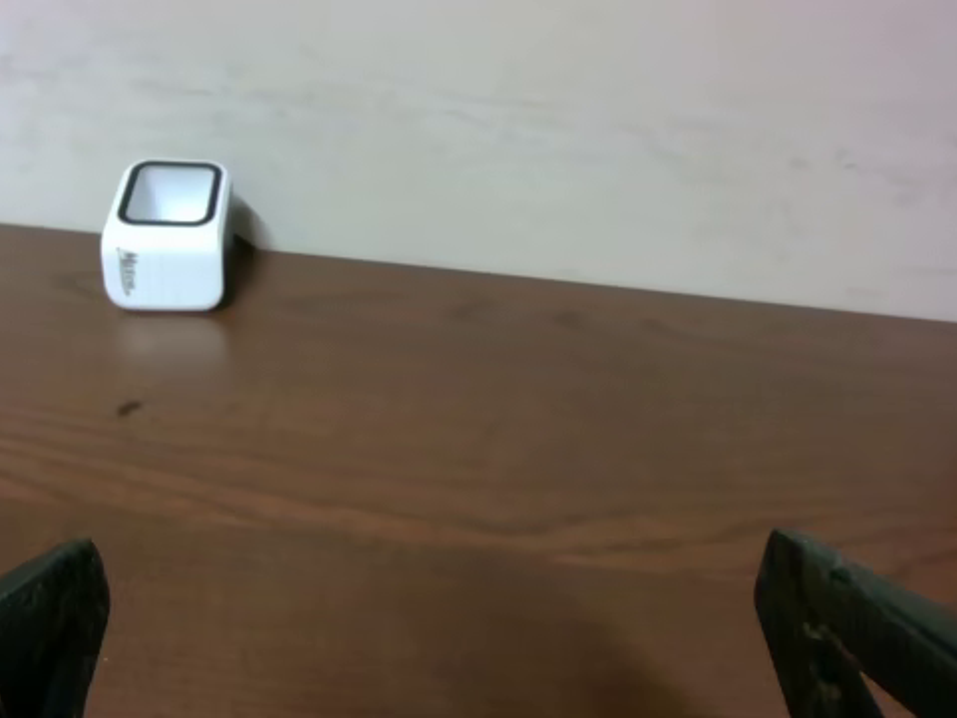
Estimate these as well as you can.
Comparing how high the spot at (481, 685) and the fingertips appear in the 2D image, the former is lower.
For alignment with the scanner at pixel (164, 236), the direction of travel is left.
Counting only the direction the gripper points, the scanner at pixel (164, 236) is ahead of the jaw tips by 39 centimetres.
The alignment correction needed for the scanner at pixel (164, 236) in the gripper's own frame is 19 centimetres to the left and 4 centimetres down.
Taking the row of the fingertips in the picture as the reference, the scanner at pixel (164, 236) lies above it.
